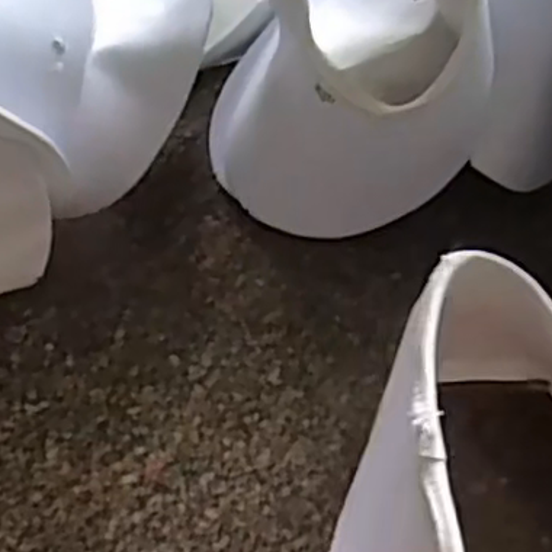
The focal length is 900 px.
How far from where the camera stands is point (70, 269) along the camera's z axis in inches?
15.08

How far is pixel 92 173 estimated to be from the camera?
356 millimetres

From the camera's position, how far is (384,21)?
0.363 m

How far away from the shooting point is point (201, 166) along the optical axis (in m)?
0.410

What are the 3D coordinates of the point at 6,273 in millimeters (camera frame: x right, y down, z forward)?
(-103, -1, 354)

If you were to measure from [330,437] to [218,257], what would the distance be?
92 millimetres

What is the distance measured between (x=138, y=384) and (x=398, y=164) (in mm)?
137

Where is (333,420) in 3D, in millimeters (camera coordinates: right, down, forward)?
(22, 55, 348)

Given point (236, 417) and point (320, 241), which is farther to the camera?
point (320, 241)

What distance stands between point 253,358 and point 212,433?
3.5cm

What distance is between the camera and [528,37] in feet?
1.172

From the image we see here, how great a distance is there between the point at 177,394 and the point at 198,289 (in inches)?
1.85

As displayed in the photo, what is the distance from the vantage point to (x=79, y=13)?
1.125 ft

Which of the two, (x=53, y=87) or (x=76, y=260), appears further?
(x=76, y=260)

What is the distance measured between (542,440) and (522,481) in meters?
0.018

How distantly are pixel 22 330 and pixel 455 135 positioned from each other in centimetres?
19.1

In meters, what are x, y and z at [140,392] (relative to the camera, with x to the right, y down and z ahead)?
(-0.052, 0.045, 0.354)

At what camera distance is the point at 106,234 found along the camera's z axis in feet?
1.295

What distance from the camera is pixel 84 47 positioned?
33.9cm

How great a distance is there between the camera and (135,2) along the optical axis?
374 mm

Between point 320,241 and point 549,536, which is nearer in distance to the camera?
point 549,536
